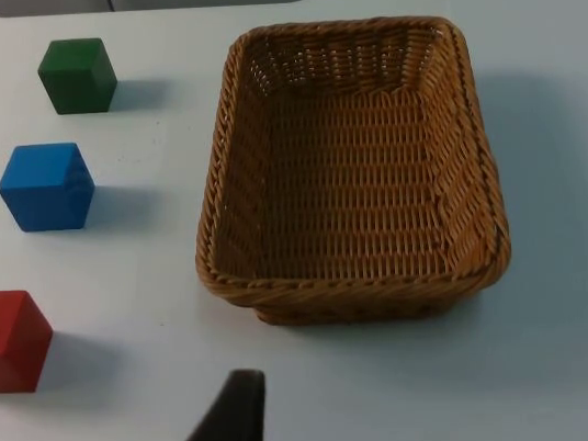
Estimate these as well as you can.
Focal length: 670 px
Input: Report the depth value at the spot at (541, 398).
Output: Looks like 40.9 cm.
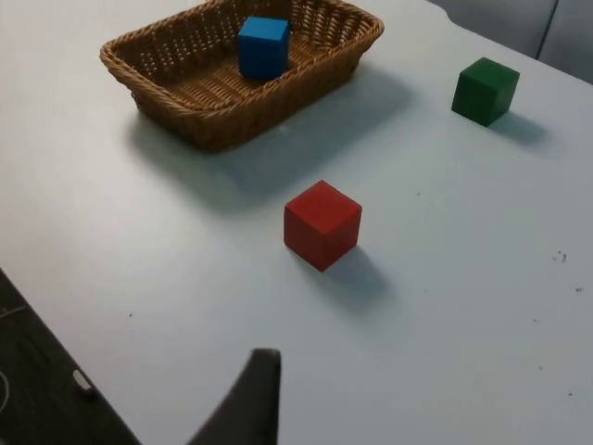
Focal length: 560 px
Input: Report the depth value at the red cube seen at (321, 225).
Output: Looks like 47.0 cm.
